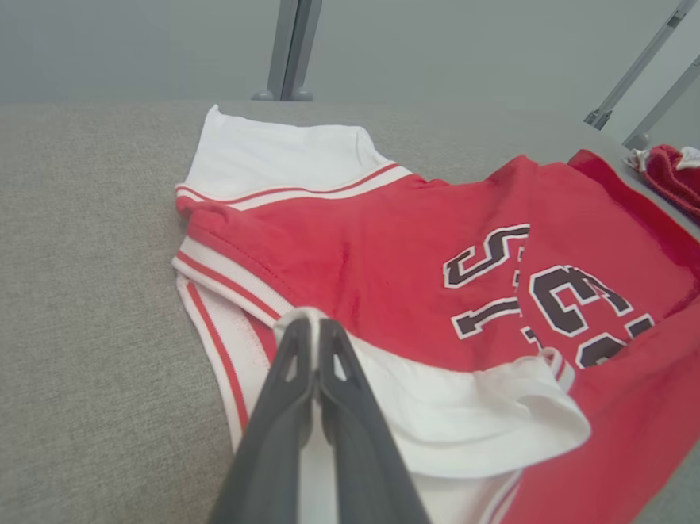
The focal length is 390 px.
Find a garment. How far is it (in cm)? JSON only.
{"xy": [490, 311], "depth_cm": 18.6}
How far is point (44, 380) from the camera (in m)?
0.14
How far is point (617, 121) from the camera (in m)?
1.00
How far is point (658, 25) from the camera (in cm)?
84.6
